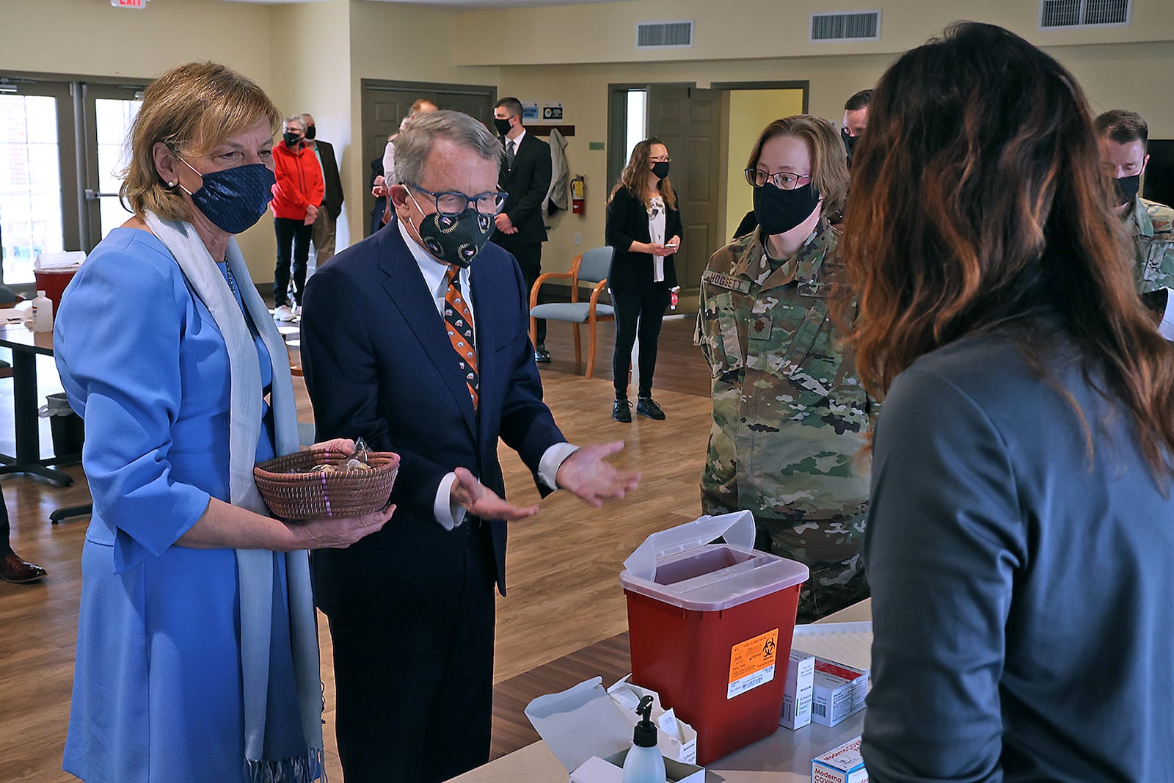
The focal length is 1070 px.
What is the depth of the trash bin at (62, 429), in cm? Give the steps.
Endpoints: (53, 393), (76, 458)
Physical size ≈ 34.5 cm
Apparent size = √((76 - 53)² + (458 - 393)²) = 69 px
Depth = focal length · physical size / apparent size = 1070 · 34.5 / 69 = 535.0 cm
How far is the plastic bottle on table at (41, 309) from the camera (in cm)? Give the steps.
Endpoints: (42, 291), (43, 333)
Physical size ≈ 18.9 cm
Apparent size = √((43 - 42)² + (333 - 291)²) = 42 px
Depth = focal length · physical size / apparent size = 1070 · 18.9 / 42 = 481.5 cm
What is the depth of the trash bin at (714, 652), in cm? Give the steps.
Endpoints: (706, 516), (706, 765)
Physical size ≈ 36.8 cm
Apparent size = 765 - 516 = 249 px
Depth = focal length · physical size / apparent size = 1070 · 36.8 / 249 = 158.1 cm
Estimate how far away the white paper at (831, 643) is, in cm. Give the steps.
Endpoints: (792, 640), (871, 646)
Physical size ≈ 13.9 cm
Apparent size = √((871 - 792)² + (646 - 640)²) = 79 px
Depth = focal length · physical size / apparent size = 1070 · 13.9 / 79 = 188.3 cm
